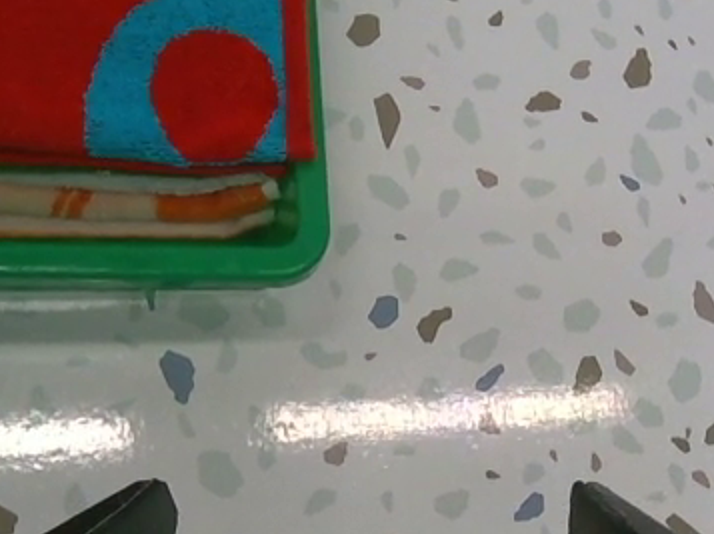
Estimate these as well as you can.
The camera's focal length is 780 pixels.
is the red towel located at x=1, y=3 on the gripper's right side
no

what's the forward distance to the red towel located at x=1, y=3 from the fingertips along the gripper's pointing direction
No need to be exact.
The approach depth from the fingertips to the red towel located at x=1, y=3 is about 17 centimeters.

